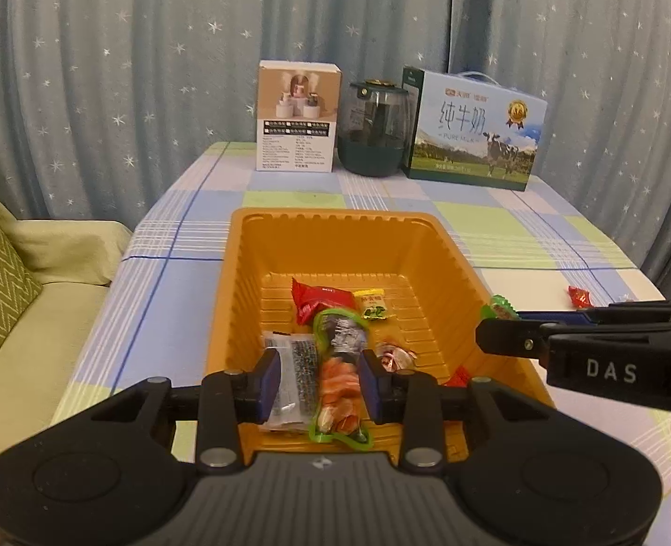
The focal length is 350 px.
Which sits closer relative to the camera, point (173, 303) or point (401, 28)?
point (173, 303)

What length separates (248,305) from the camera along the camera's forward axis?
0.925 feet

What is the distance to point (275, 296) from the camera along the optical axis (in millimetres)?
342

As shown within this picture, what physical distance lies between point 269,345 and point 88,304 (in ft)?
2.400

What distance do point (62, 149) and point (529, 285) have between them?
3.672 feet

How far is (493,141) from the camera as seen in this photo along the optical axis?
594 mm

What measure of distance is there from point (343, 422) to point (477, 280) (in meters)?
0.173

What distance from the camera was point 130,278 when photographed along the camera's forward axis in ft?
1.106

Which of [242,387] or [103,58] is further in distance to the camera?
[103,58]

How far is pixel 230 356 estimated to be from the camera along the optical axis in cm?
20.4

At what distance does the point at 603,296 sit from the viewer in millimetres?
398

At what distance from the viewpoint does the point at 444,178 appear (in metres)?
0.631

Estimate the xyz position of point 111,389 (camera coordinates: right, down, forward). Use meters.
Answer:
(-0.180, 0.095, 0.231)

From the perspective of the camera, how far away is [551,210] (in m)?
0.612

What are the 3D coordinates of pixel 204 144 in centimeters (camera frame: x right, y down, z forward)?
(-31.9, -31.5, 77.6)

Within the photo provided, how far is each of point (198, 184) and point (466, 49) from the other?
644mm

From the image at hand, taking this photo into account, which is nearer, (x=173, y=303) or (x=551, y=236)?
(x=173, y=303)
